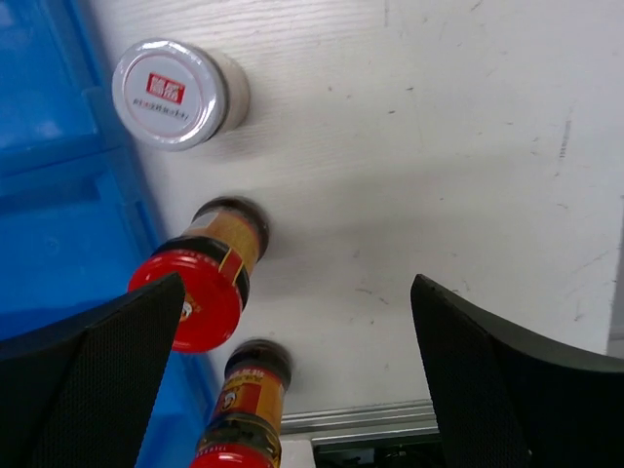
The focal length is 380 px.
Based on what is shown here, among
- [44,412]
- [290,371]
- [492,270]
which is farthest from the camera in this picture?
[290,371]

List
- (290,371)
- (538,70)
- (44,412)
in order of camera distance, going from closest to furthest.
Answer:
(44,412), (538,70), (290,371)

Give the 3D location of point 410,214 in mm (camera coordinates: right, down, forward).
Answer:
(86, -22, 333)

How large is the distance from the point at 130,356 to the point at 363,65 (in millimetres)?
263

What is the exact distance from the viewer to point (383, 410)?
1.364 feet

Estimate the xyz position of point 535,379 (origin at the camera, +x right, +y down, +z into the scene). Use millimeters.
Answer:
(39, 24, 66)

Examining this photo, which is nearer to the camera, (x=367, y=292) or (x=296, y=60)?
(x=296, y=60)

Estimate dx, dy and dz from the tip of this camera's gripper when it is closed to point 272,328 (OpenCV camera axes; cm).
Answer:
(-3.3, 7.1, 23.1)

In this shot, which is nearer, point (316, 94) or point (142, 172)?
point (316, 94)

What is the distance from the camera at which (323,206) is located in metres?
0.333

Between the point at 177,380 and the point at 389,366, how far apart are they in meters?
0.207

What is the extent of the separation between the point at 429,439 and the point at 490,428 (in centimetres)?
39.6

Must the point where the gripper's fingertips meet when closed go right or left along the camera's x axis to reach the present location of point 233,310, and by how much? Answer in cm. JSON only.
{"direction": "left", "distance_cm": 3.9}

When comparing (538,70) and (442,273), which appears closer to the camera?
(538,70)

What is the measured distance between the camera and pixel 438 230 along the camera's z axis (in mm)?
337

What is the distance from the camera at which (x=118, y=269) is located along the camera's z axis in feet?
1.177

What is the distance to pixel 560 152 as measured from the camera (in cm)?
30.9

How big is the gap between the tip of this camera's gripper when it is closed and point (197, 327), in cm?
10.0

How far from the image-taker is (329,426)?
0.427 metres

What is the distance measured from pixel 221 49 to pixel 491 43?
0.203 m

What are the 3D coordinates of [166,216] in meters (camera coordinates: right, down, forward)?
(-0.131, -0.020, 0.341)

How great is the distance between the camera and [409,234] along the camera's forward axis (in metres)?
0.339

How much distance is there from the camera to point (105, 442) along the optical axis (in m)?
0.096

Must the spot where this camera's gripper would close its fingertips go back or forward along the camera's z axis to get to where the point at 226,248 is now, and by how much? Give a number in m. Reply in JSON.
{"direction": "forward", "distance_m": 0.087}

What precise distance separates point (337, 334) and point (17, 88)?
348 mm

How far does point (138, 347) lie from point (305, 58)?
250 millimetres

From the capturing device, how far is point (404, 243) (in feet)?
1.124
